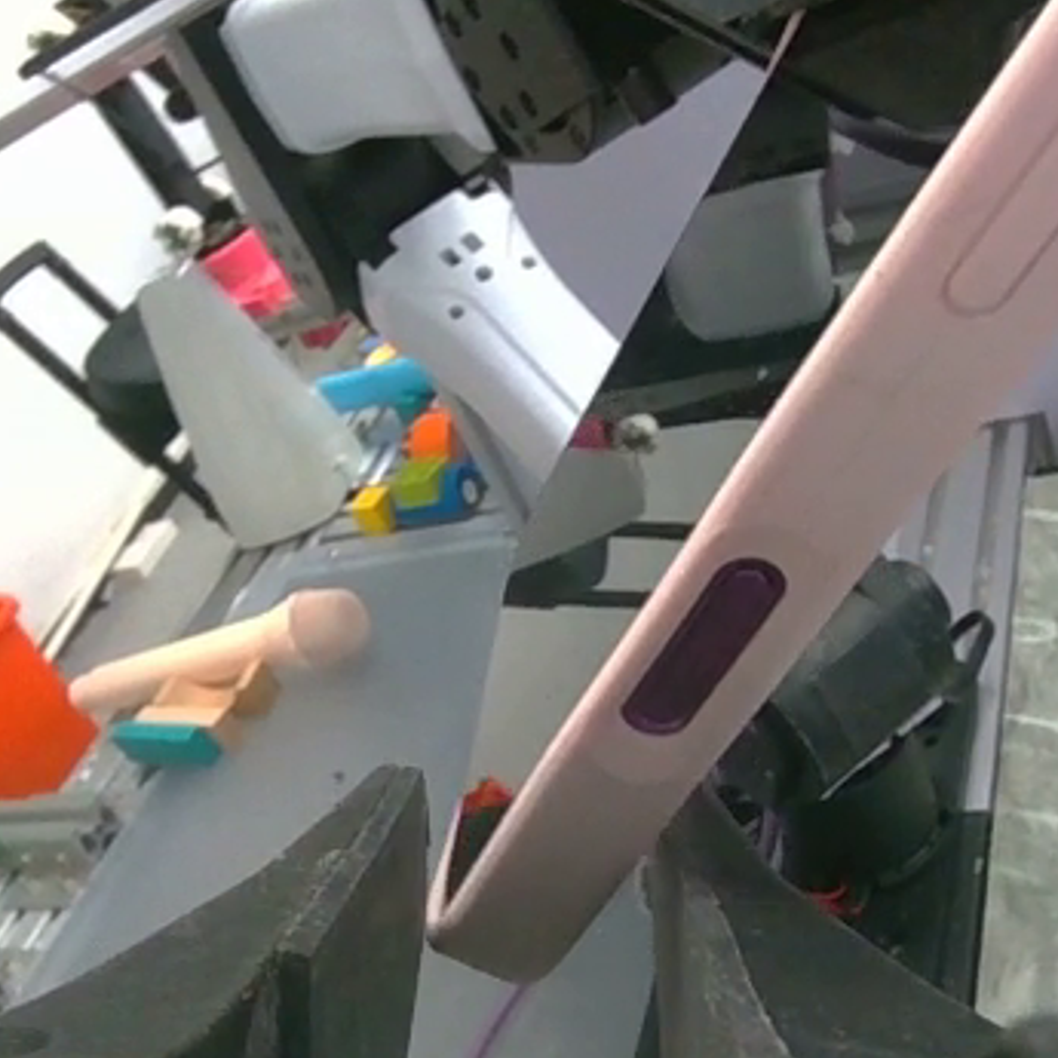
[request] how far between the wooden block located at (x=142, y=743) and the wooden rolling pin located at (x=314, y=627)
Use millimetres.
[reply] Straight line: 133 mm.
